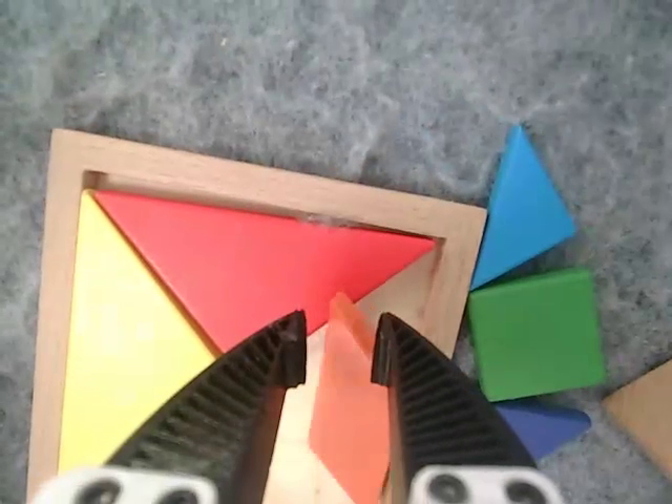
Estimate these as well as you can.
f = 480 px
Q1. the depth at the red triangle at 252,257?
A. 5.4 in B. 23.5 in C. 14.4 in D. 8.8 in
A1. A

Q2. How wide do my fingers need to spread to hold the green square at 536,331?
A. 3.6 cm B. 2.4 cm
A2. A

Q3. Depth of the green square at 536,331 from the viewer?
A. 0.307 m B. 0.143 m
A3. B

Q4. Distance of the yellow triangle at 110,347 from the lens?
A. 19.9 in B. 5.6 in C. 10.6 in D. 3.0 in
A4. B

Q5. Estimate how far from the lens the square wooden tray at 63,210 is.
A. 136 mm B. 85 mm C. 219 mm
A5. A

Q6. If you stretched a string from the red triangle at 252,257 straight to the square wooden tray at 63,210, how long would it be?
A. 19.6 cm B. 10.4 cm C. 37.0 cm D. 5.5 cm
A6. D

